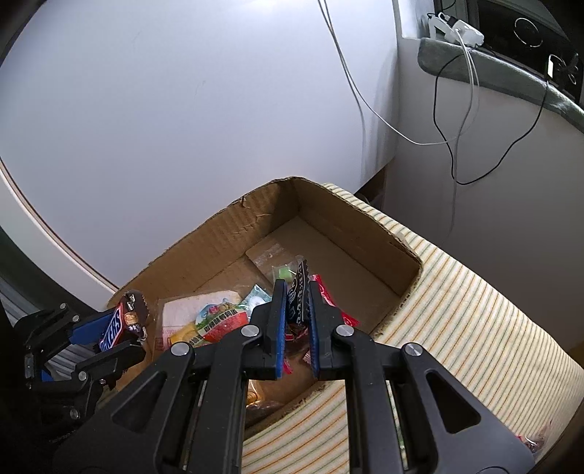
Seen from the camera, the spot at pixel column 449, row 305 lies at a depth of 16.6 centimetres.
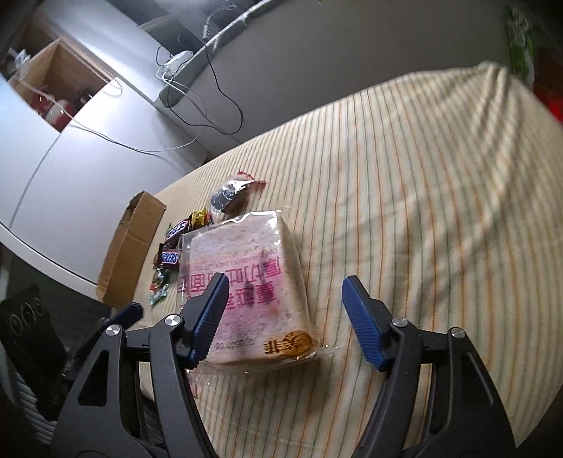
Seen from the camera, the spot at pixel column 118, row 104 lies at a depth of 48.6 centimetres.
